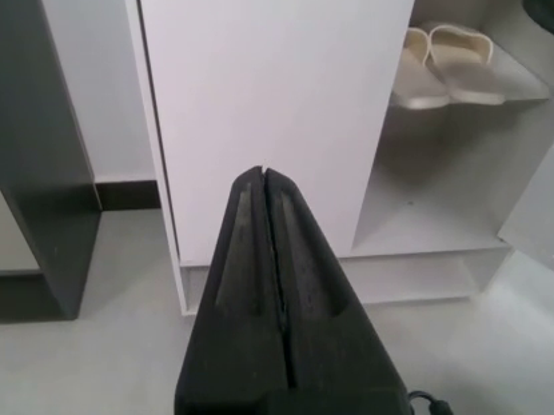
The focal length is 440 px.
### Camera distance of the spot at pixel (525, 323) (mm)? Digits only.
816

### Camera distance of the bare cabinet floor at (430, 223) (mm)? Digits only.
761

### Camera distance of the spot at pixel (405, 144) (mm)? Digits only.
881

